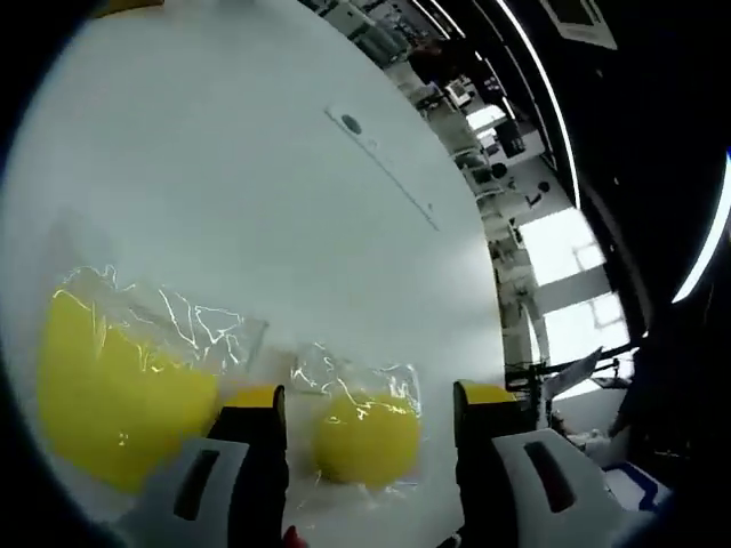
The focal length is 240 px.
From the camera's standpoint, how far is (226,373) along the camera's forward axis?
11.3 cm

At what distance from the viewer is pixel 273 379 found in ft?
0.441

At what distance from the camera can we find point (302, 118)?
22.9cm

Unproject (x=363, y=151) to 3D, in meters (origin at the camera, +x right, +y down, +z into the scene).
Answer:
(-0.009, -0.174, 0.312)

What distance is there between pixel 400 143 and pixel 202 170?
1.353 feet

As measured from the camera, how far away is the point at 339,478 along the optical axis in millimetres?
115

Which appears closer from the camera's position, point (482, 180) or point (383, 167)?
point (383, 167)

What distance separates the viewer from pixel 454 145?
7.214ft

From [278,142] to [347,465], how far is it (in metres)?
0.266

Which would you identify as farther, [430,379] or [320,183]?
[430,379]

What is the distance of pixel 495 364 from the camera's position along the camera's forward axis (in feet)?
1.712

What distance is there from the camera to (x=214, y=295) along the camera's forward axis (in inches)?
4.79

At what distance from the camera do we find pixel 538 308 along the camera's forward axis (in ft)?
12.128

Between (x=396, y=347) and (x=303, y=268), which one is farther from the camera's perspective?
(x=396, y=347)

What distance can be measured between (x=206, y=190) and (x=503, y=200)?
11.893 ft

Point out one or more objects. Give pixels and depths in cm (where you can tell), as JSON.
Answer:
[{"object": "larger block", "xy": [109, 394]}, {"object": "round block", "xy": [363, 434], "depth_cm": 12.7}]

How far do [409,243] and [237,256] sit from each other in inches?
9.31

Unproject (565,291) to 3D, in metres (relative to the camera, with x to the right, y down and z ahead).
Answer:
(3.776, 0.340, 3.534)
